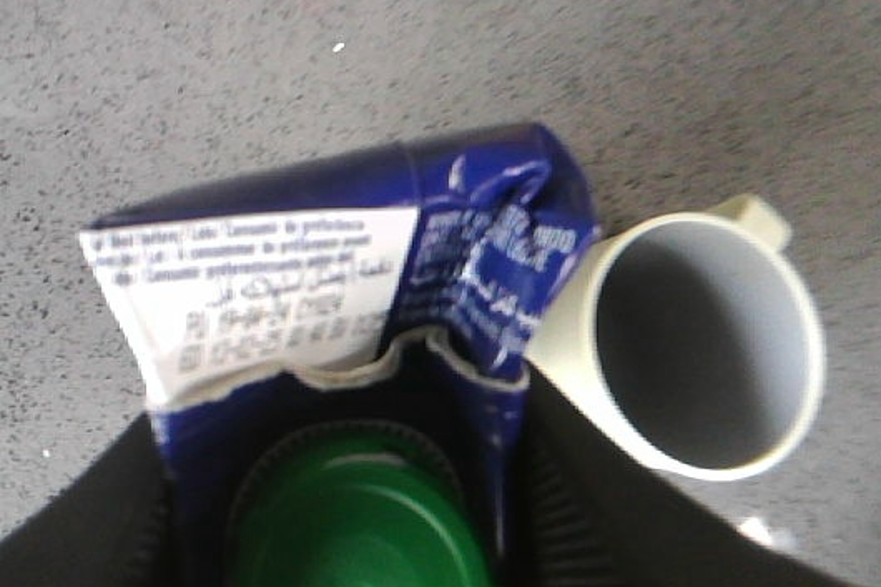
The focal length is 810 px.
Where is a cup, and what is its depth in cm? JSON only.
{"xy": [732, 316], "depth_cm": 29.1}
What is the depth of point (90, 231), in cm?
7.4
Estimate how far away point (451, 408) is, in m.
0.098
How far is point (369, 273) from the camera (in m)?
0.087
